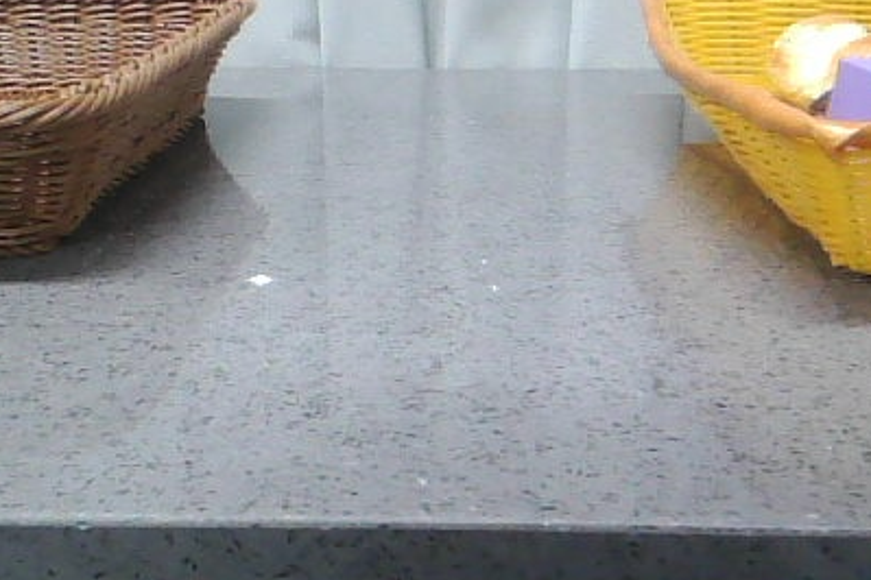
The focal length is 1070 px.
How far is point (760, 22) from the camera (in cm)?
66.7
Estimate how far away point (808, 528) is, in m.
0.25
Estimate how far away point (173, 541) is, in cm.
25.3
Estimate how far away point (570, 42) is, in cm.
83.3
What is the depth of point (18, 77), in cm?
66.9
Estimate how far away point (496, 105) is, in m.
0.85
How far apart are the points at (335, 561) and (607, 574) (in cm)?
6.5
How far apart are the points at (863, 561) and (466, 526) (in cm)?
9.3
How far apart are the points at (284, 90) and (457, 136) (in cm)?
14.0
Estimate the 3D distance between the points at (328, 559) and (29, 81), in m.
0.53
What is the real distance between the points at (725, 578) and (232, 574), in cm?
11.7
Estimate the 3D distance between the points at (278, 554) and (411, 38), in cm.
64.8
